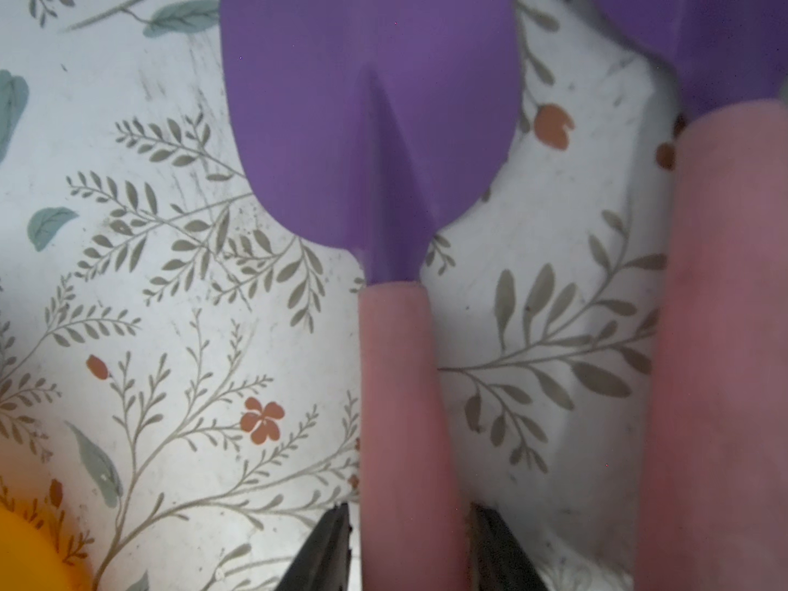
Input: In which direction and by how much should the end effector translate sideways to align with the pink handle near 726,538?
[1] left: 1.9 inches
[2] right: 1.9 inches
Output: 2
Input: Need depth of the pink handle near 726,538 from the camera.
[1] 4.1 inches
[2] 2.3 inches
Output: 2
